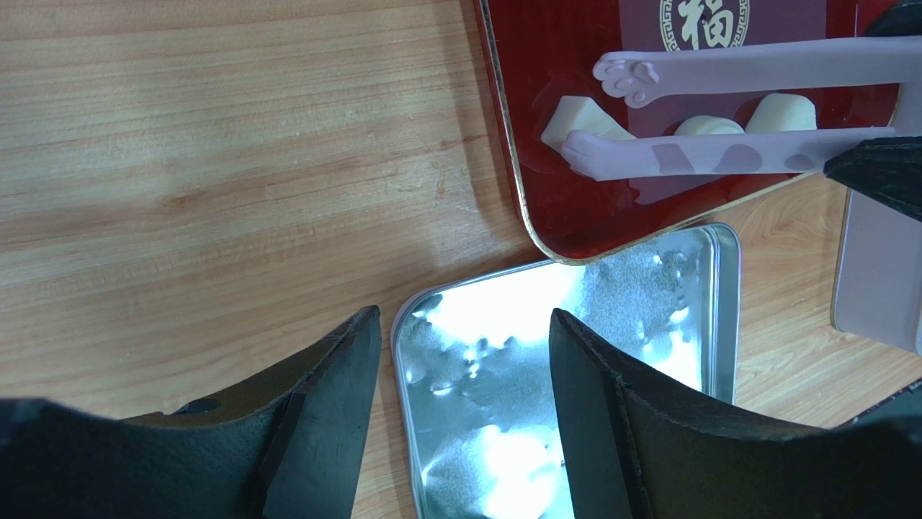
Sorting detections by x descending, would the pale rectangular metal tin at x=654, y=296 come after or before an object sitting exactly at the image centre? Before
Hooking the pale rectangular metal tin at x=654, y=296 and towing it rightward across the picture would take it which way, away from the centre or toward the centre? Away from the centre
